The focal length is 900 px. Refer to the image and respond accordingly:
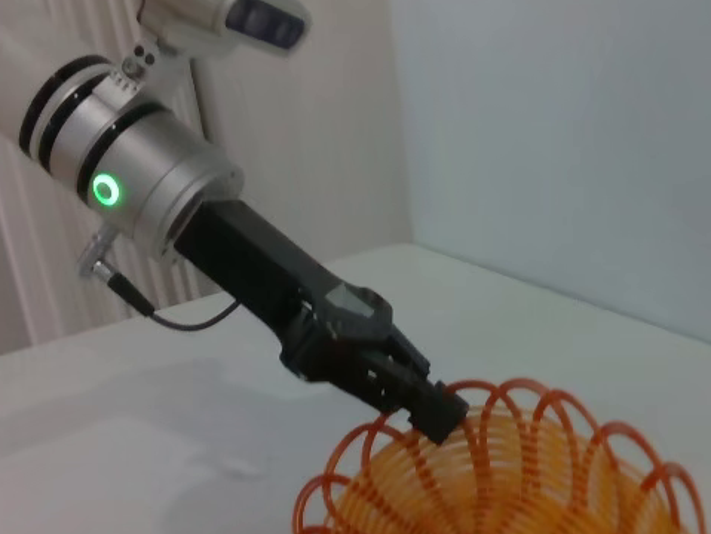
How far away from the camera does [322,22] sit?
1.071 meters

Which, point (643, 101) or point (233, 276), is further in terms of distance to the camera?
point (643, 101)

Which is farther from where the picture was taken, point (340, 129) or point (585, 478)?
point (340, 129)

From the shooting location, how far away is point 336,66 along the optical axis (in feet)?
3.483

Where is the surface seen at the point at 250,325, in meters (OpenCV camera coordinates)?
(-0.085, 0.047, 0.728)

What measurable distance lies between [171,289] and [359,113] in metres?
0.742

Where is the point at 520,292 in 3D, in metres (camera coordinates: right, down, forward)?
(0.132, 0.021, 0.712)

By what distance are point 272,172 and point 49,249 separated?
1.413 feet

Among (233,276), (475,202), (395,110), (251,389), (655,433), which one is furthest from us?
(395,110)

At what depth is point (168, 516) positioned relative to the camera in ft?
1.536

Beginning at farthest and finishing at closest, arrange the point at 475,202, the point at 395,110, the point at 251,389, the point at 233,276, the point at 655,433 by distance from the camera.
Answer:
the point at 395,110
the point at 475,202
the point at 251,389
the point at 655,433
the point at 233,276

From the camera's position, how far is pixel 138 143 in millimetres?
366

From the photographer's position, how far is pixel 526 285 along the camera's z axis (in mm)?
725

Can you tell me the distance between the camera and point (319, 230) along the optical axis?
4.005 ft

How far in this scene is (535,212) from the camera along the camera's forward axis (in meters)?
0.702

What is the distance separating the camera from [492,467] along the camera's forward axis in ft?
1.231

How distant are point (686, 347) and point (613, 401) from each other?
0.086 m

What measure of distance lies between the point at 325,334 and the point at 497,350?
29.4 centimetres

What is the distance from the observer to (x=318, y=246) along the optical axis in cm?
124.0

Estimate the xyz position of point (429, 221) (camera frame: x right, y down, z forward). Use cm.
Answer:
(7.1, -4.4, 86.3)

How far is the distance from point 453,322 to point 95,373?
269 mm

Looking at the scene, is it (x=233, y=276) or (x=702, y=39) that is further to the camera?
(x=702, y=39)

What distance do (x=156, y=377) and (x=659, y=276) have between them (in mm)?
357
